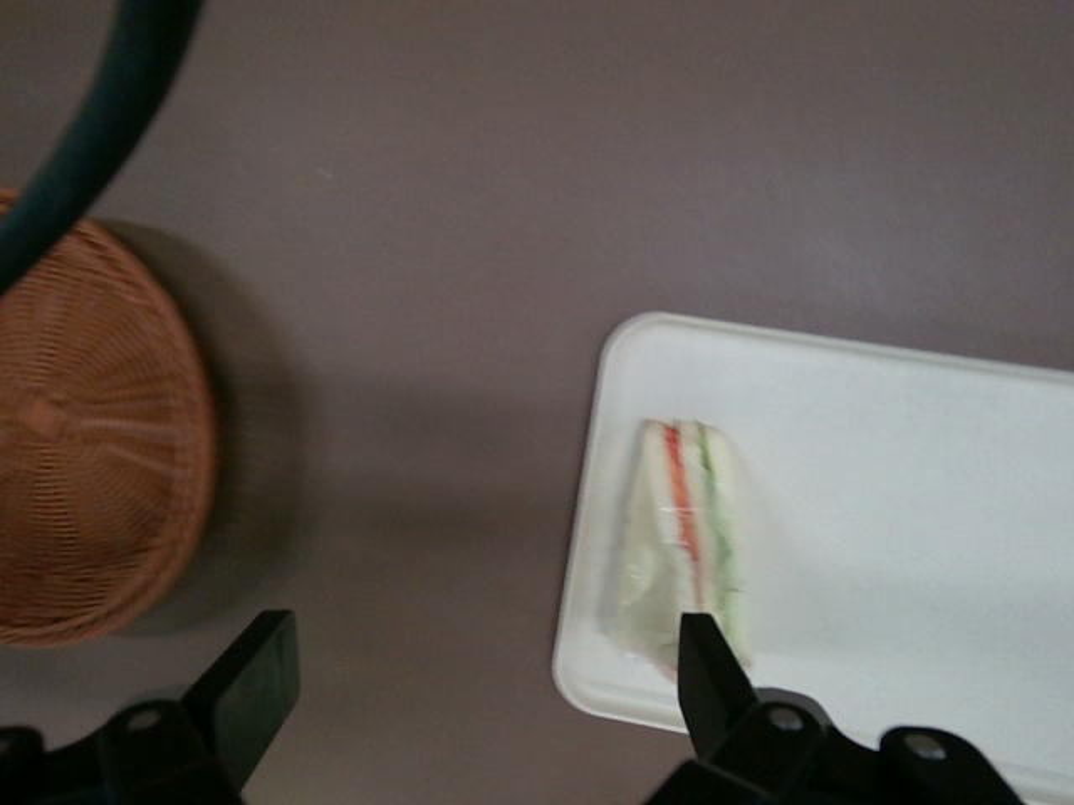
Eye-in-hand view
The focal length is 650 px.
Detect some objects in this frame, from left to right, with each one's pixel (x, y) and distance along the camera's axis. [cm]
1. brown wicker basket: [108, 415], 43.1 cm
2. wrapped sandwich: [678, 550], 40.2 cm
3. white tray: [905, 519], 38.3 cm

